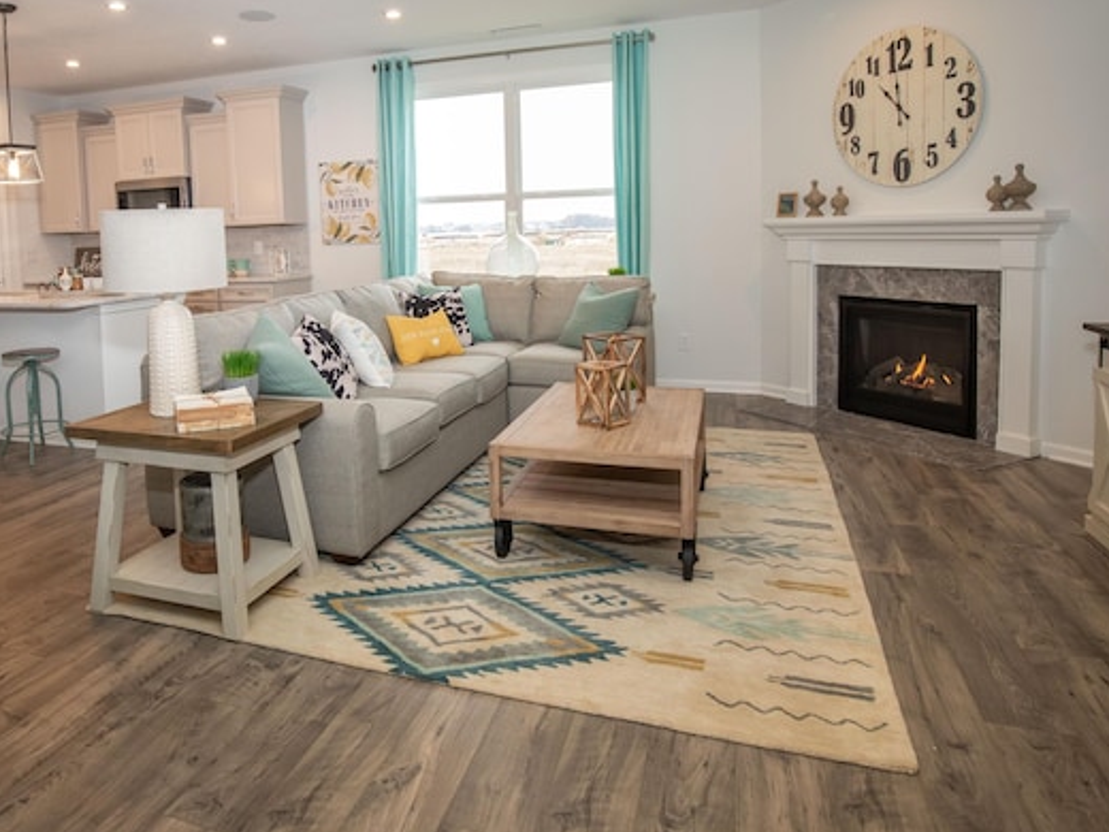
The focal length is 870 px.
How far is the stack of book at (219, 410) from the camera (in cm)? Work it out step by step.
Opposite edges: (174, 415), (254, 405)
True size ≈ 25.7 cm
Size in the image = √((254 − 174)² + (415 − 405)²) = 81 px
Depth = focal length × true size / size in the image = 870 × 25.7 / 81 = 276.0 cm
